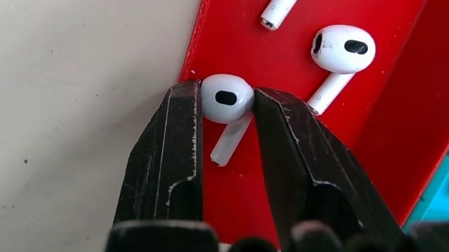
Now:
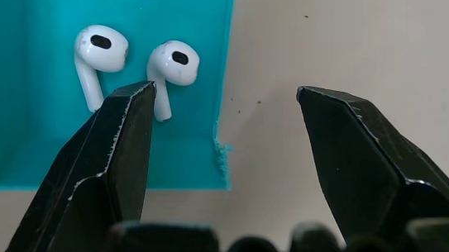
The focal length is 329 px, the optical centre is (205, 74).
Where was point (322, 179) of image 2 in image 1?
on the gripper
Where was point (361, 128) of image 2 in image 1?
on the gripper
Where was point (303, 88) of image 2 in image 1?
on the gripper
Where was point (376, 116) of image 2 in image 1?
on the gripper
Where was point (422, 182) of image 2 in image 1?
on the gripper
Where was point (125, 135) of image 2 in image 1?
on the gripper
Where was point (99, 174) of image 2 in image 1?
on the gripper
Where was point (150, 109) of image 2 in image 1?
on the gripper
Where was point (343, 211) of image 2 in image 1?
on the gripper
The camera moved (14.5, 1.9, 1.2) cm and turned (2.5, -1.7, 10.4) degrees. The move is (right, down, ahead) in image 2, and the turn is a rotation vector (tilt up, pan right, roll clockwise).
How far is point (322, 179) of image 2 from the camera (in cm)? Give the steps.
Same point in image 1: it moves with the camera, so can't triangulate
Estimated depth ≈ 9.0 cm
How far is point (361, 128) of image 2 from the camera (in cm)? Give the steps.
Same point in image 1: it moves with the camera, so can't triangulate
Estimated depth ≈ 6.9 cm
